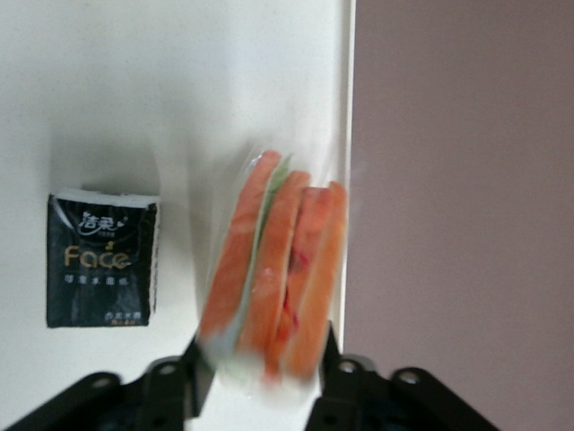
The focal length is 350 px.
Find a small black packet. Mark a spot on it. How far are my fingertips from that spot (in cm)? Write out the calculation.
Where the fingertips would meet: at (269, 334), depth ≈ 15.5 cm
Small black packet: at (100, 260), depth ≈ 18.5 cm
Ahead = object depth - fingertip depth = 18.5 - 15.5 = 3.0 cm
Right of the fingertips ≈ -9.3 cm
Down from the fingertips ≈ -2.9 cm
Straight-line distance = sqrt(ahead^2 + right^2 + down^2) = sqrt(3.0^2 + (-9.3)^2 + (-2.9)^2) = 10.2 cm
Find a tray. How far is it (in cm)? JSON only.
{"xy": [134, 89], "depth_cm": 20.1}
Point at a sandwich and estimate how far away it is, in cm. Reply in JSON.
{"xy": [273, 269], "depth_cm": 12.7}
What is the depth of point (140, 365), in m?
0.225
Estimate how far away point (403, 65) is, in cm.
23.5
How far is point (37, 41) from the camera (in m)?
0.188
